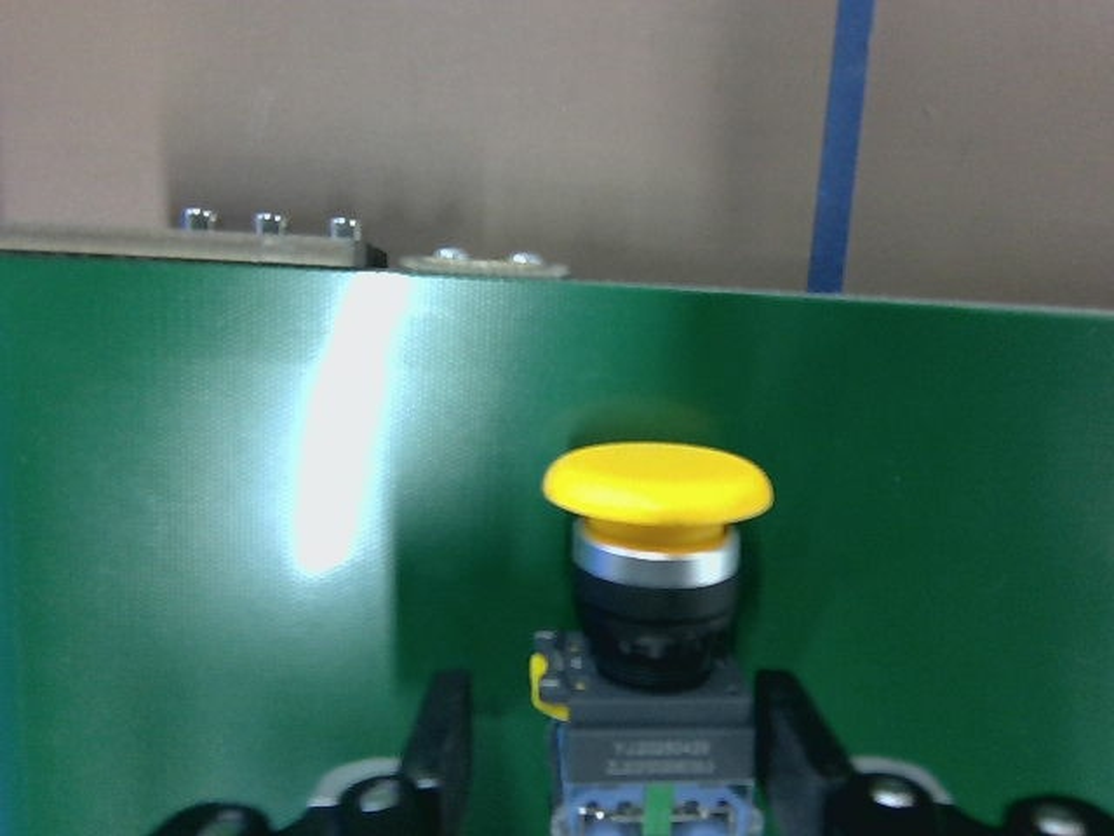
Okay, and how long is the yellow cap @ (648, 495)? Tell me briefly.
Approximately 4.0 cm.
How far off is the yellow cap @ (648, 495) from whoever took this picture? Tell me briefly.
Looks like 13.4 cm.
